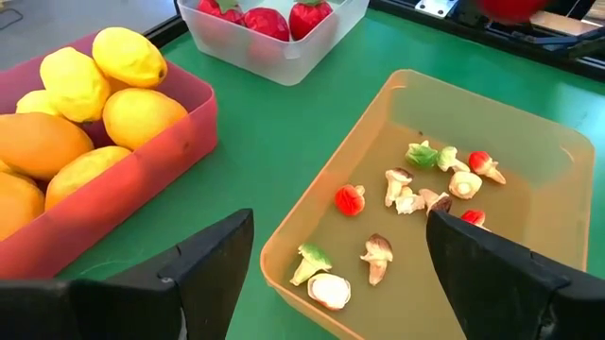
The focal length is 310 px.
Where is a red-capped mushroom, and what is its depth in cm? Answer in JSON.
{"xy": [350, 199], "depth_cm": 27.6}
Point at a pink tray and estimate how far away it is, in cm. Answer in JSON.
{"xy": [51, 241], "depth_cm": 22.6}
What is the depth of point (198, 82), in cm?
29.8
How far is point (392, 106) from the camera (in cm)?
33.8
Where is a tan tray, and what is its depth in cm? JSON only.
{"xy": [421, 110], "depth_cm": 33.1}
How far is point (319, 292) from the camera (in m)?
0.232
